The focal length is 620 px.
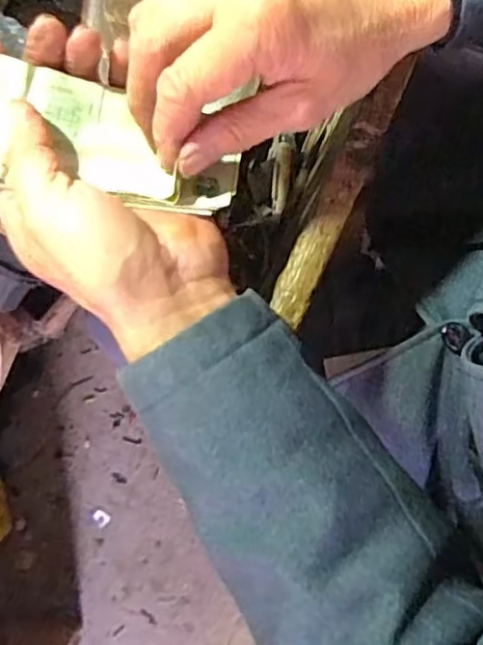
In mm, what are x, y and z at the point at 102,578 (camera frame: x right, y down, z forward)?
(-203, 370, 1017)

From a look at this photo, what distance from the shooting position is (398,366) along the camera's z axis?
1.331 feet

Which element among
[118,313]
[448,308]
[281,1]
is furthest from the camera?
[448,308]

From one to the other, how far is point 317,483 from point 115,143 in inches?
7.39

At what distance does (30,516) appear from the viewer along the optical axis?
3.384 feet

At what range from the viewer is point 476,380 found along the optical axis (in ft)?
0.779

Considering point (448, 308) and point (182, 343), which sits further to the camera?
point (448, 308)

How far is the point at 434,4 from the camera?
0.865ft

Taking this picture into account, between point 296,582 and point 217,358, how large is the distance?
0.099 metres

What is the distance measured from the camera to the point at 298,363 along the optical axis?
0.982 ft

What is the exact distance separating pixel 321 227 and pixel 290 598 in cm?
17.3

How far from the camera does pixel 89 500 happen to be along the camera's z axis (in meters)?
1.028

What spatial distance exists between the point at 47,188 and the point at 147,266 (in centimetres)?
5.4

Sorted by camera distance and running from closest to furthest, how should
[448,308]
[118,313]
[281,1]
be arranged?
1. [281,1]
2. [118,313]
3. [448,308]

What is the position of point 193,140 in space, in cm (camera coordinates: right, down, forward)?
(-2.1, -8.3, 27.2)

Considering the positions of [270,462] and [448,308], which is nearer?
[270,462]

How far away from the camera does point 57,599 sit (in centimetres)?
101.7

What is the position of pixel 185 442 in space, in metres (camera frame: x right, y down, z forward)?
(-0.024, 0.050, 0.288)

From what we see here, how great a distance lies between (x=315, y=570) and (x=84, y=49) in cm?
25.6

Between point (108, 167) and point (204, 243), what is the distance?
0.208 feet

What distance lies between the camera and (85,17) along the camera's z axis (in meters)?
0.387

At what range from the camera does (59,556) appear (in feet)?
3.381
